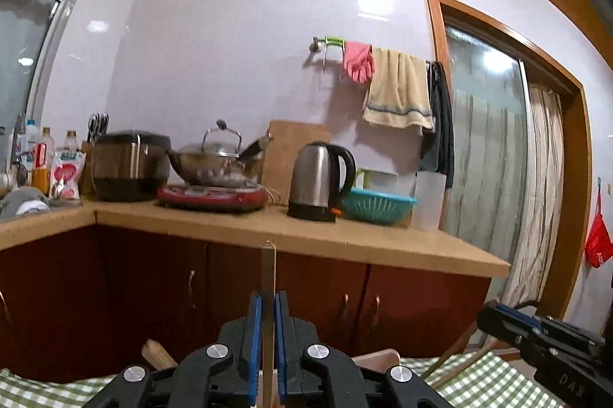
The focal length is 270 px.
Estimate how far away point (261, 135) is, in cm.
107.4
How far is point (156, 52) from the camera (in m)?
1.06
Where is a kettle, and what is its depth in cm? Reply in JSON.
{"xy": [315, 192], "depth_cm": 73.6}
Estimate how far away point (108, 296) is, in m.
0.68
